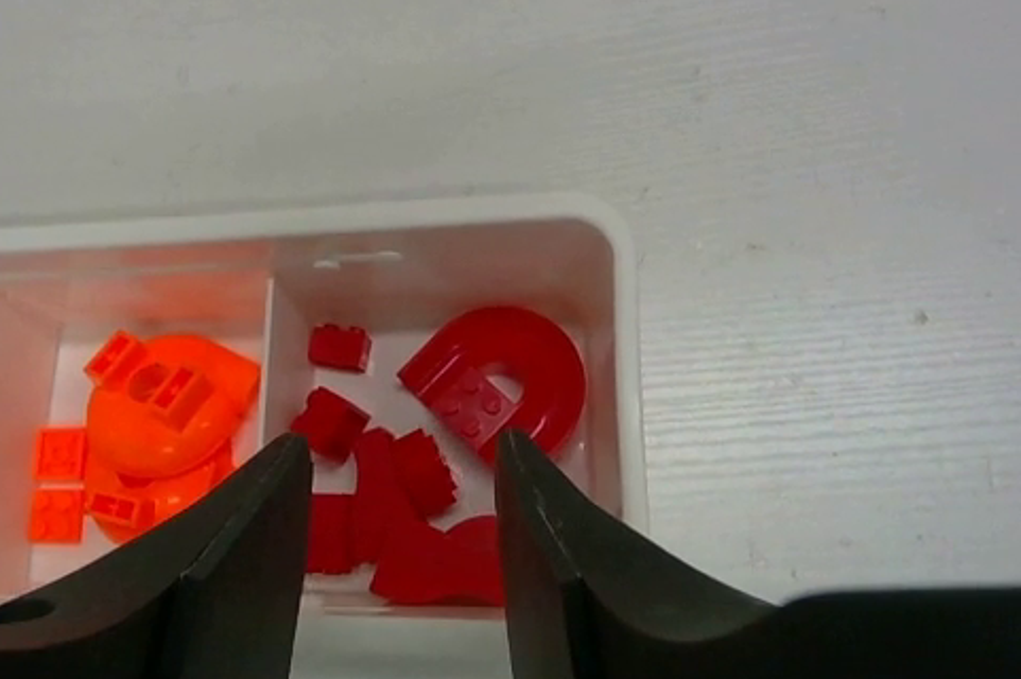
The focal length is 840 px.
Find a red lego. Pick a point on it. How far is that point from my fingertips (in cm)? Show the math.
Where the fingertips would meet: pixel (401, 449), depth ≈ 14.9 cm
Red lego: pixel (334, 346), depth ≈ 24.1 cm
Forward = object depth − fingertip depth = 24.1 − 14.9 = 9.2 cm
Right of the fingertips ≈ -2.2 cm
Down from the fingertips ≈ -1.8 cm
Distance = √(forward² + right² + down²) = √(9.2² + (-2.2)² + (-1.8)²) = 9.6 cm
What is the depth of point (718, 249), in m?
0.240
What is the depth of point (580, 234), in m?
0.188
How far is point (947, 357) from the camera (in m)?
0.221
